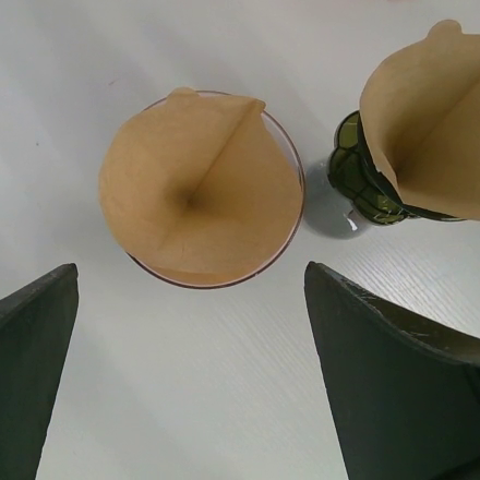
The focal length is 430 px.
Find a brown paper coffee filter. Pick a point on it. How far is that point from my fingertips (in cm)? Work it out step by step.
Where the fingertips would meet: pixel (190, 272), depth ≈ 14.9 cm
Brown paper coffee filter: pixel (433, 103), depth ≈ 28.4 cm
Ahead = object depth - fingertip depth = 28.4 - 14.9 = 13.5 cm
Right of the fingertips ≈ 16.2 cm
Down from the fingertips ≈ -9.7 cm
Distance = √(ahead² + right² + down²) = √(13.5² + 16.2² + (-9.7)²) = 23.2 cm
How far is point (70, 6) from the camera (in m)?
0.48
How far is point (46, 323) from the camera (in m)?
0.12
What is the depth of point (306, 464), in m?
0.43
